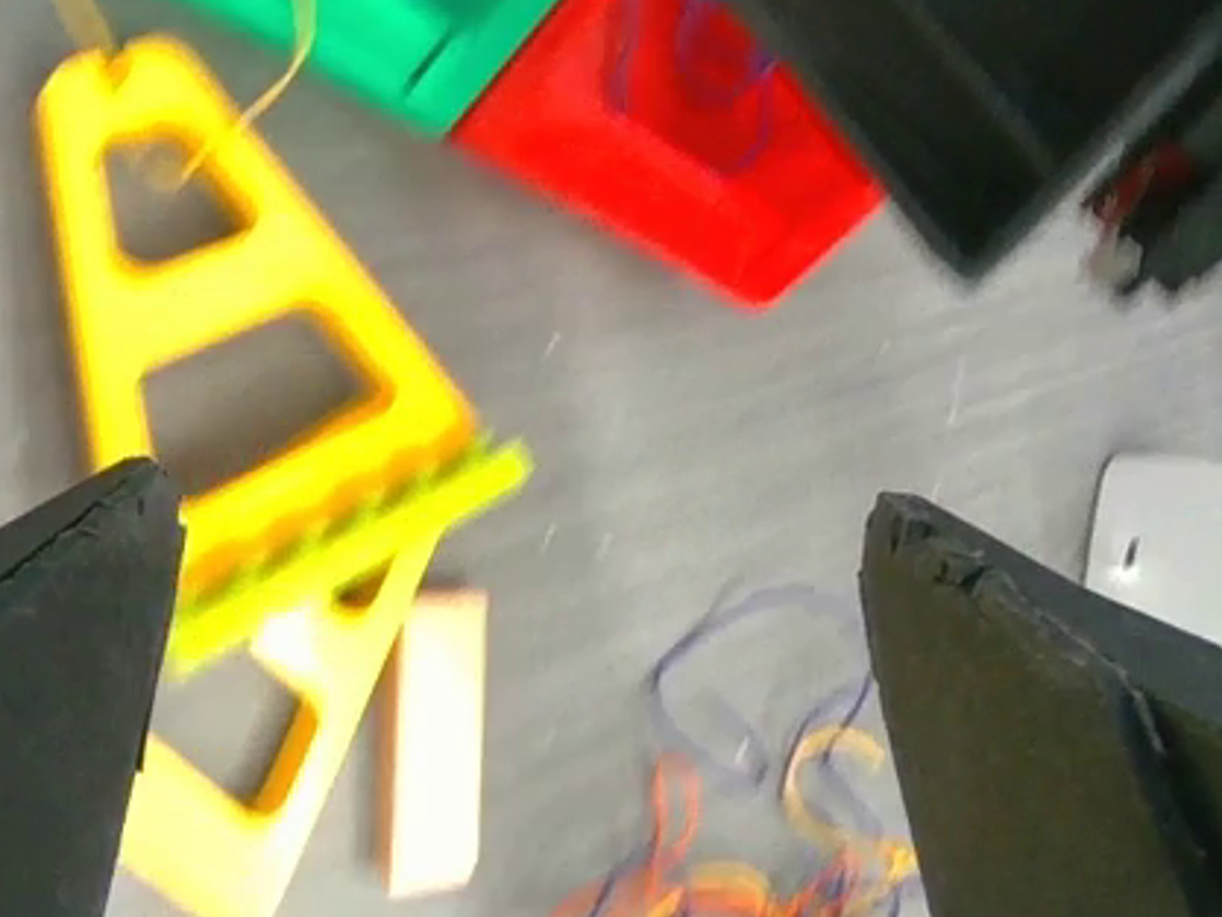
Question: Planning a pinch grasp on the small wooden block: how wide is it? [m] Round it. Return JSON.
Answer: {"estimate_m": 0.03}

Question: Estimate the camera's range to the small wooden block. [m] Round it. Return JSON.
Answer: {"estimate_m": 0.34}

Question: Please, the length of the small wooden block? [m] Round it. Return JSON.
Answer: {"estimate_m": 0.08}

